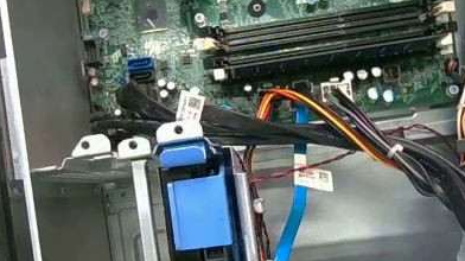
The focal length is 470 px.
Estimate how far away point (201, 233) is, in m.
0.18
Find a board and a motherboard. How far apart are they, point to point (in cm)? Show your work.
Board: pixel (142, 21), depth: about 32.1 cm
Motherboard: pixel (224, 2), depth: about 31.7 cm
Difference across the image: about 5.7 cm
Depth difference = 32.1 - 31.7 = 0.4 cm
Straight-line distance = sqrt(difference across the image^2 + depth difference^2) = sqrt(5.7^2 + 0.4^2) = 5.7 cm
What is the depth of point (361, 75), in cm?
29.9
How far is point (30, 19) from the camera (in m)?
0.24
